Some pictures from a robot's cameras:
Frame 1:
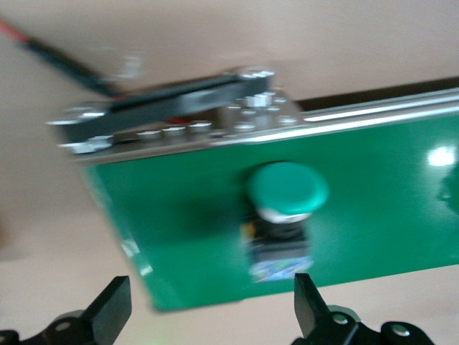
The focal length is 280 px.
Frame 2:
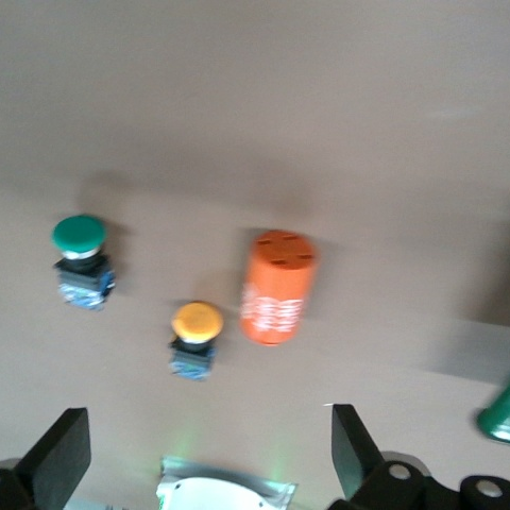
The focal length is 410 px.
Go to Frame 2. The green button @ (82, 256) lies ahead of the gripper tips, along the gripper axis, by 15.1 cm.
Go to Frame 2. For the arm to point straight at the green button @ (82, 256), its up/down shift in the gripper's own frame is 5.1 cm up.
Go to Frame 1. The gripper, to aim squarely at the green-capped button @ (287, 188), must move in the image up.
